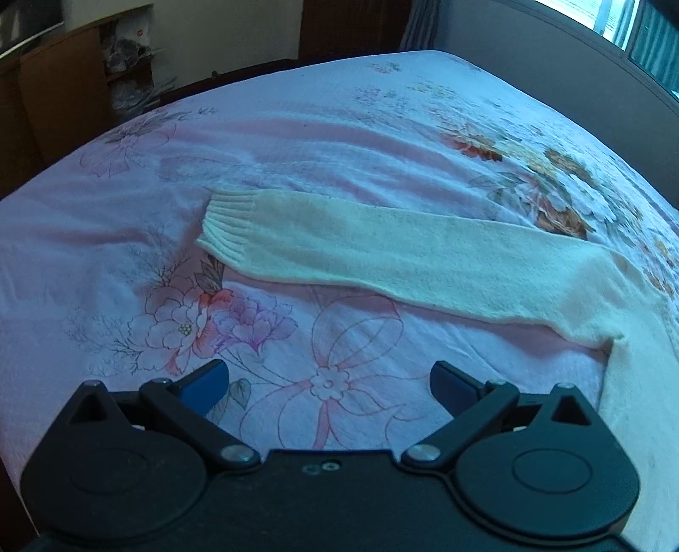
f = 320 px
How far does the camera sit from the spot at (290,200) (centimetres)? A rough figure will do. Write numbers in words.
Twenty-six centimetres.

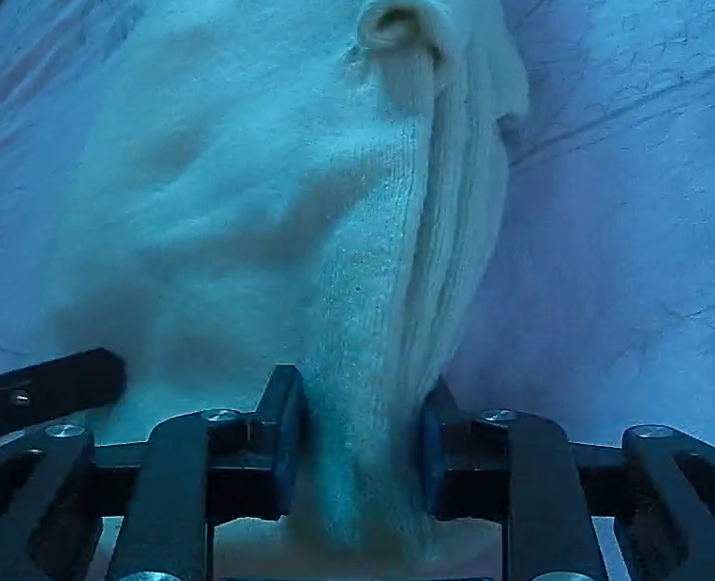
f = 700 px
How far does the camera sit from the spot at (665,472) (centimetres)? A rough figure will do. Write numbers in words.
Eight centimetres.

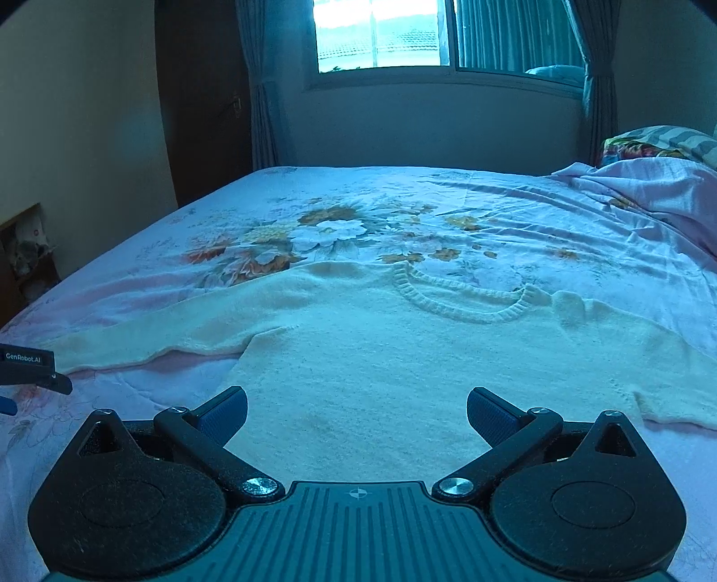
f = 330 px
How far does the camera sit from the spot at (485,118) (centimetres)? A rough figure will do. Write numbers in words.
One hundred forty-nine centimetres.

